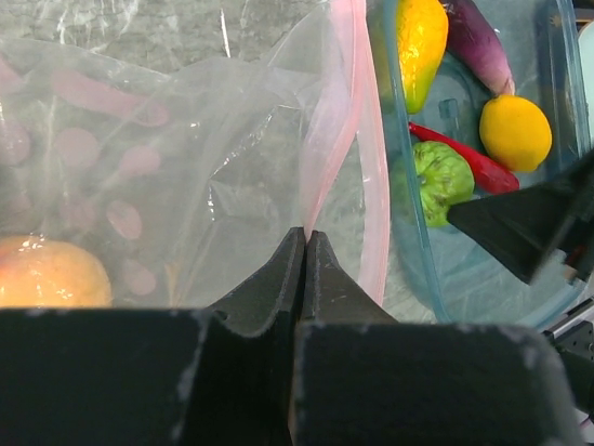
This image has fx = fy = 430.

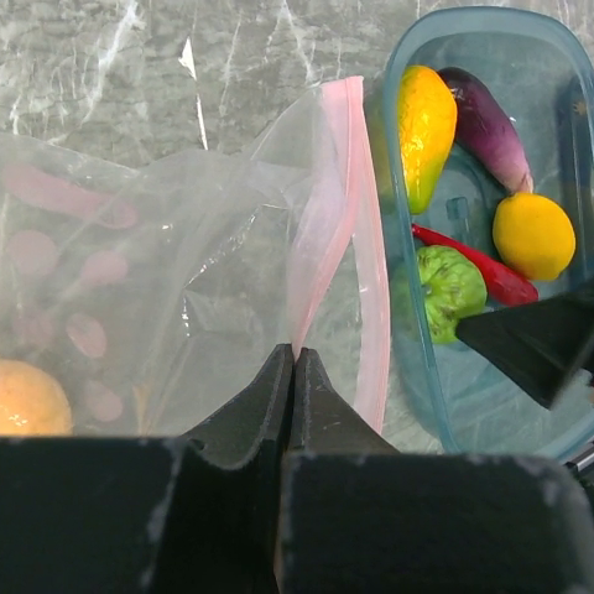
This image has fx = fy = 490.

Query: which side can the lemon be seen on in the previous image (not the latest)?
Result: right
